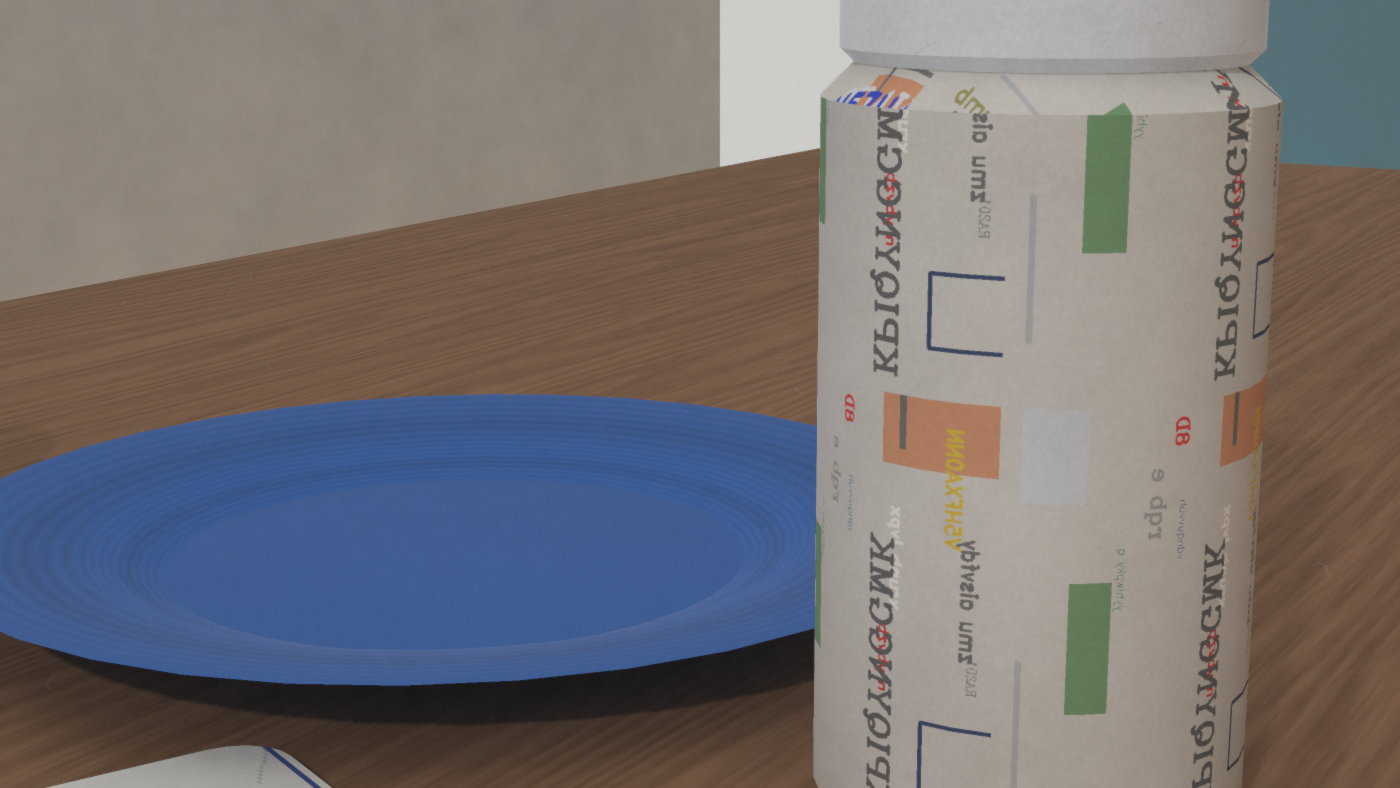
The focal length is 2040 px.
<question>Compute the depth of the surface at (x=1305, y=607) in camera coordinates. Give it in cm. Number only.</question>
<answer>41</answer>
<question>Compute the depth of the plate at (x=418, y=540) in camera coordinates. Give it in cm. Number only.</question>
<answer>44</answer>
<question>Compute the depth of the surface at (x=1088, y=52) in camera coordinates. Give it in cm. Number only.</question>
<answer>26</answer>
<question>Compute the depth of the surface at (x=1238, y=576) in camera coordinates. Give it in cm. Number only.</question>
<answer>29</answer>
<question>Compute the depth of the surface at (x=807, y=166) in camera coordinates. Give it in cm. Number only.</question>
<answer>119</answer>
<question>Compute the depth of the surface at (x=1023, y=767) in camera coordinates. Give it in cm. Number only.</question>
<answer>28</answer>
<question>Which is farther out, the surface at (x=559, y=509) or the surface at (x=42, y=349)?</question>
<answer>surface at (x=42, y=349)</answer>
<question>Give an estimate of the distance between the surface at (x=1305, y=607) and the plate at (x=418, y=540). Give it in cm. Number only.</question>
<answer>18</answer>
